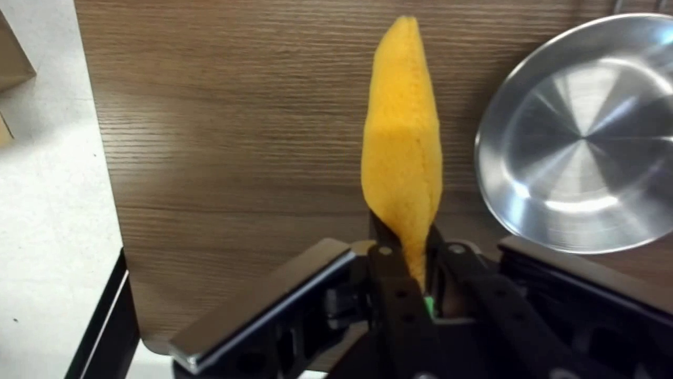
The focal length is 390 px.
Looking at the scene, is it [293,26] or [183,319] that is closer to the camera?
[293,26]

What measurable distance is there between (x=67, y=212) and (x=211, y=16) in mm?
1240

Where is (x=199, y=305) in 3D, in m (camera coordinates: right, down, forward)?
(-0.118, 0.098, 0.330)

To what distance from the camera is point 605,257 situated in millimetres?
267

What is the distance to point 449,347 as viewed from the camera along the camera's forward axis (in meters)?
0.077

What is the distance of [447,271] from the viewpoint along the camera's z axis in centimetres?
12.0

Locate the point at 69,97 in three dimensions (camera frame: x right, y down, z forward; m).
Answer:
(-0.734, -0.256, 1.058)

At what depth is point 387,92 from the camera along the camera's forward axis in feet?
0.469

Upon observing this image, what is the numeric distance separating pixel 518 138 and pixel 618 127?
0.056m

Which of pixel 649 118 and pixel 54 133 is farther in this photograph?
pixel 54 133

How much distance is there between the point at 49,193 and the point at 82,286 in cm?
34.3

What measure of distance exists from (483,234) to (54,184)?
1.317 m

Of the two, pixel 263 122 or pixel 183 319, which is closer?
pixel 263 122

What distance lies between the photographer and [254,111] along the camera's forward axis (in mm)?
264

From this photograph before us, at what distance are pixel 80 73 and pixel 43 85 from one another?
0.415 ft

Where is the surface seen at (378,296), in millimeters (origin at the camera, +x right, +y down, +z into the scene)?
(11, 28, 101)

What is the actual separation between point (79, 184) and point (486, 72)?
1.268m

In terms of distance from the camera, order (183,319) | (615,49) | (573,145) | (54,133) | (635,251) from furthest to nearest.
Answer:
(54,133), (183,319), (635,251), (573,145), (615,49)

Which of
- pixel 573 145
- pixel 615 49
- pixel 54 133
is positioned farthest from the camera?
pixel 54 133

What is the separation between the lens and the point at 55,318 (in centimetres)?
138.8

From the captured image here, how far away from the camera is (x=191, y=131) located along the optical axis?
0.905ft

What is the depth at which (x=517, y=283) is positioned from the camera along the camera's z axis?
117 millimetres

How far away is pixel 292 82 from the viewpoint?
0.253 metres
